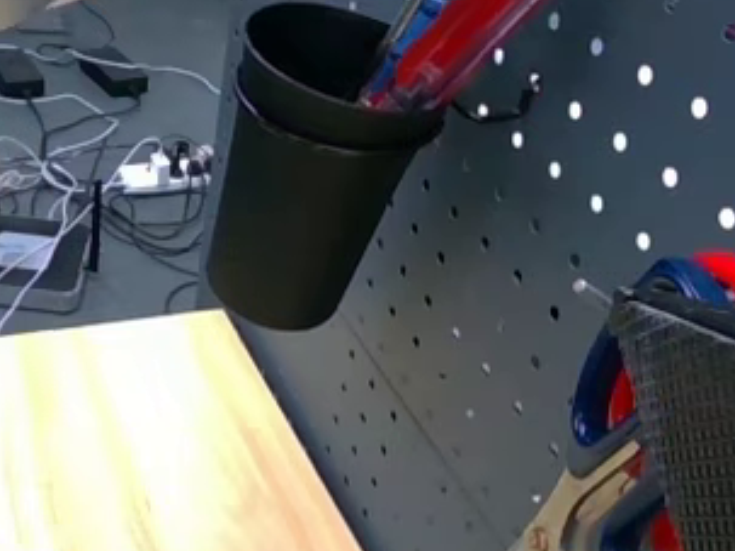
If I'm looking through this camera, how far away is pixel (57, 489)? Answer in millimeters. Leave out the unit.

514

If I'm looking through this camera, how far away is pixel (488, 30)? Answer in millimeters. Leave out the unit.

318

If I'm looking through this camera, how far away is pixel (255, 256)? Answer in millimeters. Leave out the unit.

402

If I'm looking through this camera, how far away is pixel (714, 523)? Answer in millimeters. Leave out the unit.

96

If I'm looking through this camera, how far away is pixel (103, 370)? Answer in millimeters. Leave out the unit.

605

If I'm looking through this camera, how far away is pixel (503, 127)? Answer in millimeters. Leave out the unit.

376

